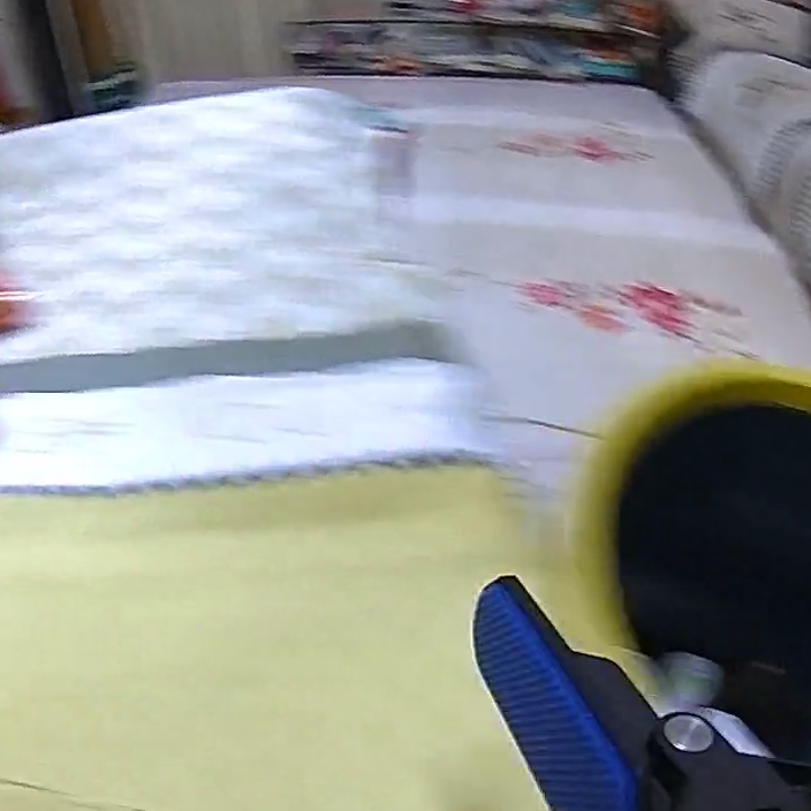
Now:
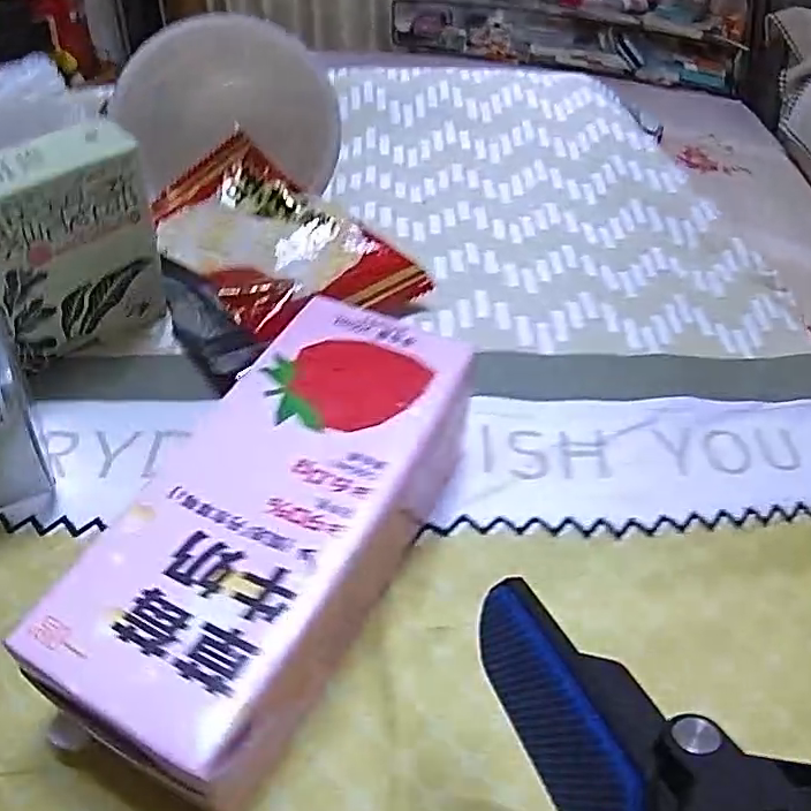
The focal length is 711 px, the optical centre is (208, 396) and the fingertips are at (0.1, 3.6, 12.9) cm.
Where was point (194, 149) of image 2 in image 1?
out of view
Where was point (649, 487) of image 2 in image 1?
[143, 457]
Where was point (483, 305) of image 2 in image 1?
[77, 318]
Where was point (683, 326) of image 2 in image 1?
[264, 313]
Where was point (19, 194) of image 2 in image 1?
out of view
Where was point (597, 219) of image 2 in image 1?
[231, 226]
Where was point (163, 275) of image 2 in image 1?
out of view
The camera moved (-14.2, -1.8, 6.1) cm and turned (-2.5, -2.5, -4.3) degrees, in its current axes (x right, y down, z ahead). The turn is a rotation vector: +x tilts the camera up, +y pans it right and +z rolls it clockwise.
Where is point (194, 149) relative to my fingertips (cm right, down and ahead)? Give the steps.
In image 1: out of view, so can't triangulate
Estimated depth ≈ 28.3 cm
Right of the camera ≈ -0.6 cm
Down from the camera ≈ -10.3 cm
Offset = (right, down, depth) − fingertips = (-0.6, -10.3, 28.3) − (0.1, 3.6, 12.9) = (-0.7, -13.9, 15.4) cm
Between the fingers? no
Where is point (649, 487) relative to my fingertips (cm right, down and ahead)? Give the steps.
In image 1: (143, 457)
Lens distortion: too large to triangulate
Estimated depth ≈ 17.7 cm
Right of the camera ≈ 12.8 cm
Down from the camera ≈ 2.7 cm
Offset = (right, down, depth) − fingertips = (12.8, 2.7, 17.7) − (0.1, 3.6, 12.9) = (12.7, -0.9, 4.8) cm
Between the fingers? no
